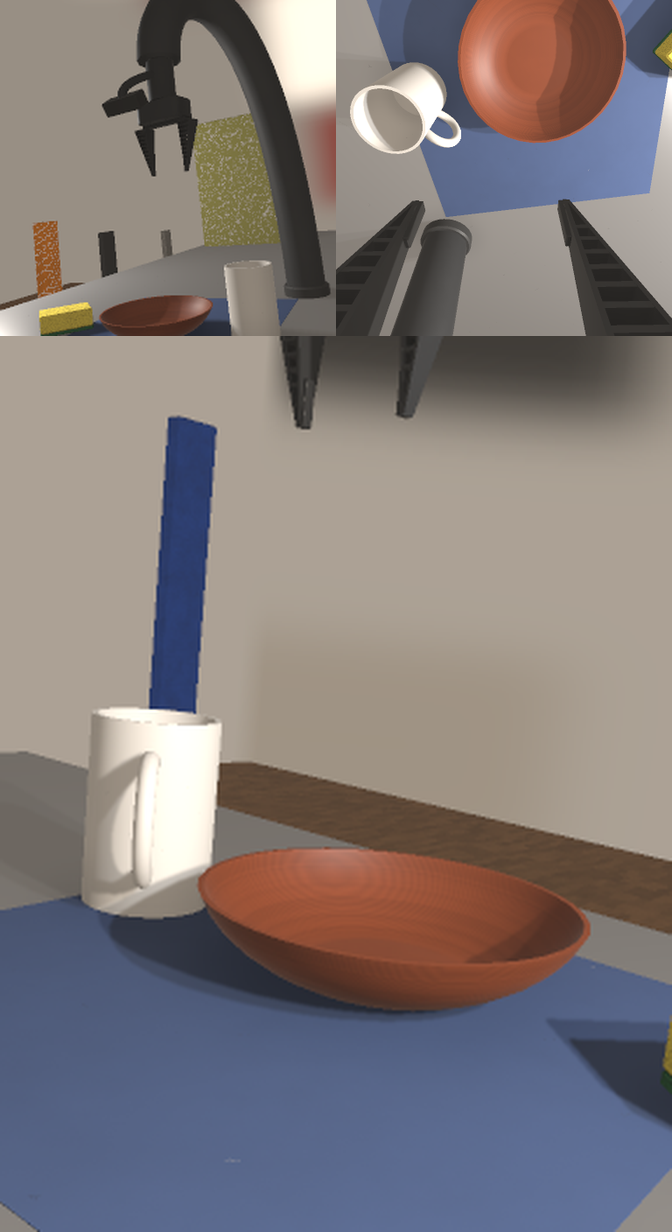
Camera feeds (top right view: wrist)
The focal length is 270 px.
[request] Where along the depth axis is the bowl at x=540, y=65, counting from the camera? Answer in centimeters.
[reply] About 33.4 centimeters.
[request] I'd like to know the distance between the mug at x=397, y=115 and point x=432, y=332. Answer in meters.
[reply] About 0.269 meters.
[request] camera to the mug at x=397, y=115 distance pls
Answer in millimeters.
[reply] About 349 millimeters.
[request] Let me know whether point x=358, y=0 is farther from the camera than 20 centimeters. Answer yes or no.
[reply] Yes.
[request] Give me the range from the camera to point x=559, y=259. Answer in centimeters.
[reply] About 53.3 centimeters.
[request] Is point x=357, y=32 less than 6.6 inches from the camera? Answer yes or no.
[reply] No.
